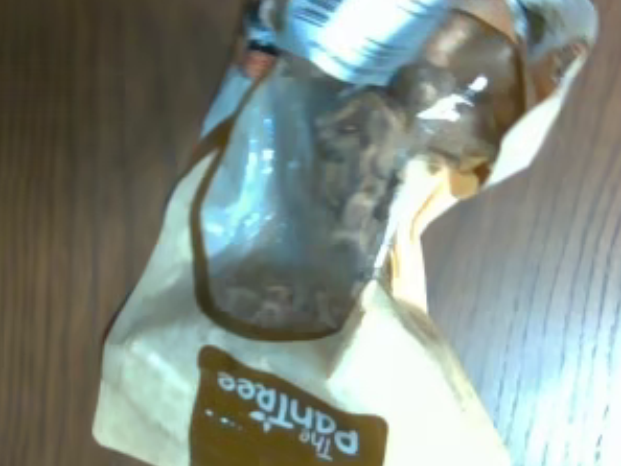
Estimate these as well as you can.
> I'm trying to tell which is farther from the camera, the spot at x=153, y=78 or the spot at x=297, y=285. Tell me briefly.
The spot at x=153, y=78 lies farther out.
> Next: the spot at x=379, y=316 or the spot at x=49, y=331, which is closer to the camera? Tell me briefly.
Going with the spot at x=379, y=316.
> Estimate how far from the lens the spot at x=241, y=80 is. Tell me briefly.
0.242m.
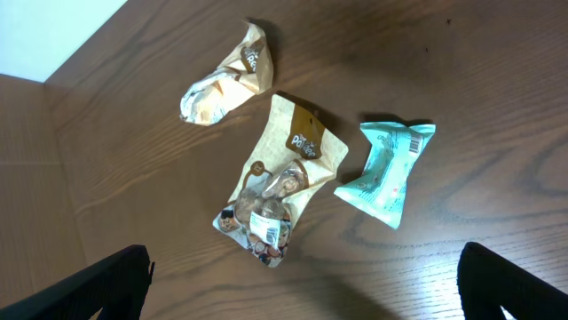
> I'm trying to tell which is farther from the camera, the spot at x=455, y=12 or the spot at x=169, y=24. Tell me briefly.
The spot at x=169, y=24 lies farther out.
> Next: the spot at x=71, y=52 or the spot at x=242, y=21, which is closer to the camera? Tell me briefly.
Going with the spot at x=242, y=21.
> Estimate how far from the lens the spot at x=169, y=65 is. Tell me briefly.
0.526m.
